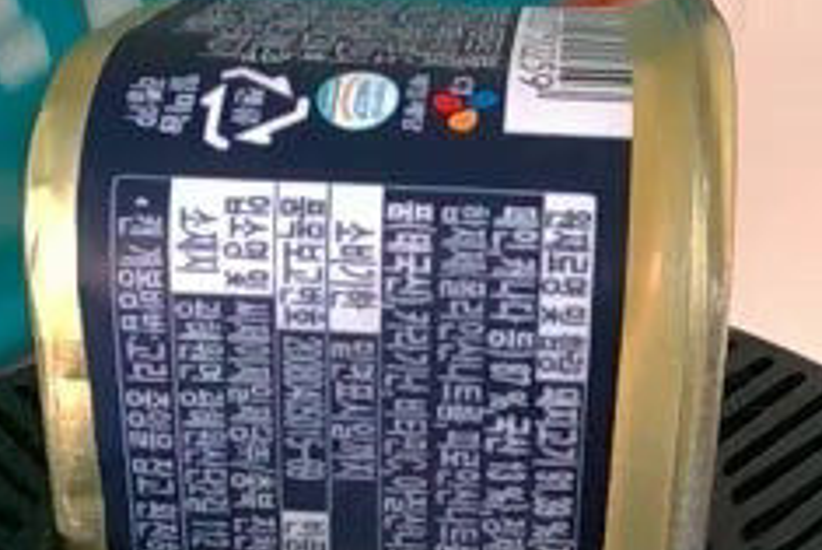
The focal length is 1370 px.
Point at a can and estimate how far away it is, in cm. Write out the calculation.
Location: (379, 260)
Edges: (55, 493), (705, 524)
Apparent span = √((705 - 55)² + (524 - 493)²) = 651 px
Actual span ≈ 4.8 cm
Distance = focal length · actual span / apparent span = 1370 · 4.8 / 651 = 10.1 cm
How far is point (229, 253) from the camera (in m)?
0.093
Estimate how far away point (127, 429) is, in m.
0.099
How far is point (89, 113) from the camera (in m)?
0.093
